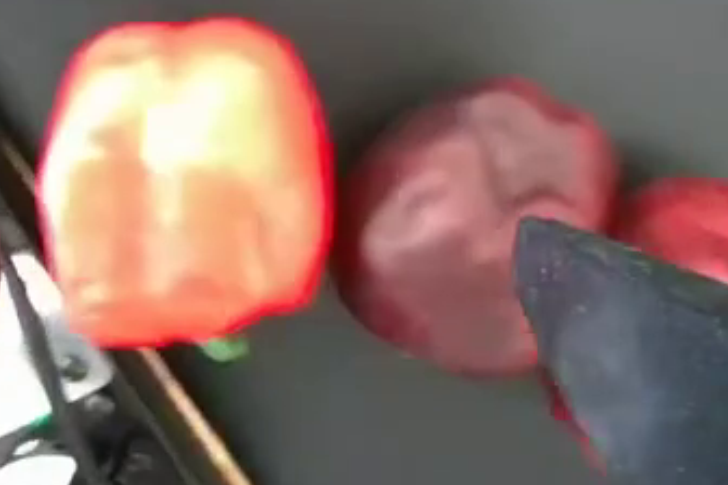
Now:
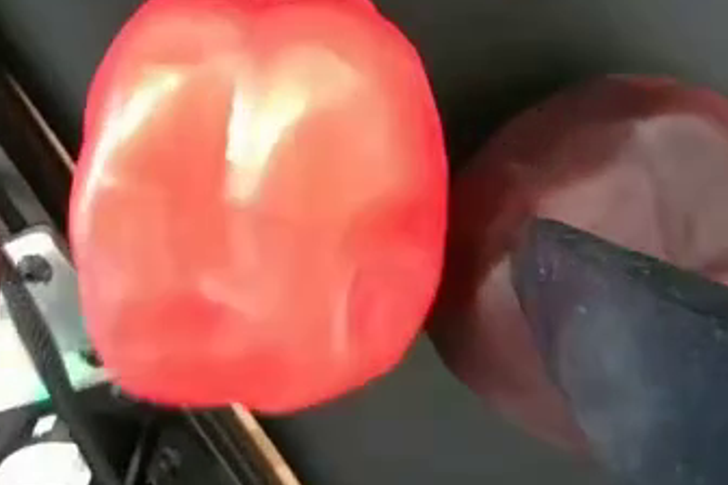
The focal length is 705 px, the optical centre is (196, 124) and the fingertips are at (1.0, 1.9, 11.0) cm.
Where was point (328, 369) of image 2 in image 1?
[249, 303]
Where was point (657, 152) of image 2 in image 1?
[492, 123]
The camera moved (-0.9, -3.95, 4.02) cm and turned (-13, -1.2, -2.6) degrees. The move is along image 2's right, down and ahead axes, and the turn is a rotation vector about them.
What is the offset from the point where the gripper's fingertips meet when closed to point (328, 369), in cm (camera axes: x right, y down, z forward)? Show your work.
In image 1: (249, 303)
Lens distortion: small
Without the rotation = (249, 303) rotated by (13, 1.2, 2.6) degrees = (258, 142)
Disparity in y = 142 - 369 = -227 px
Pixels from centre = 142 - 124 = 18 px
Depth = (focal length · move down - pixels from centre · move ahead) / disparity = (705 · (-3.95) - 18 · 4.02) / (-227) = (-2784.75 - 72.36) / (-227) = -2857.11 / (-227) = 12.6 cm
Right of the camera = (x - centre x) · depth / focal length = (328 - 196) · 12.6 / 705 = 2.4 cm
Down from the camera = (y - centre y) · depth / focal length = (369 - 124) · 12.6 / 705 = 4.4 cm
Offset = (right, down, depth) - fingertips = (2.4, 4.4, 12.6) - (1.0, 1.9, 11.0) = (1.4, 2.5, 1.6) cm
Is that point where the fingertips would close? no
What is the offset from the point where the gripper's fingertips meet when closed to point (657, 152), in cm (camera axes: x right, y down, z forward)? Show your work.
In image 1: (492, 123)
Lens distortion: small
Without the rotation = (492, 123) rotated by (13, 1.2, 2.6) degrees = (521, -26)
Disparity in y = -26 - 152 = -178 px
Pixels from centre = -26 - 124 = -150 px
Depth = (focal length · move down - pixels from centre · move ahead) / disparity = (705 · (-3.95) - (-150) · 4.02) / (-178) = (-2784.75 - (-603)) / (-178) = -2181.75 / (-178) = 12.3 cm
Right of the camera = (x - centre x) · depth / focal length = (657 - 196) · 12.3 / 705 = 8.0 cm
Down from the camera = (y - centre y) · depth / focal length = (152 - 124) · 12.3 / 705 = 0.5 cm
Offset = (right, down, depth) - fingertips = (8.0, 0.5, 12.3) - (1.0, 1.9, 11.0) = (7.0, -1.4, 1.3) cm
Is that point where the fingertips would close? no
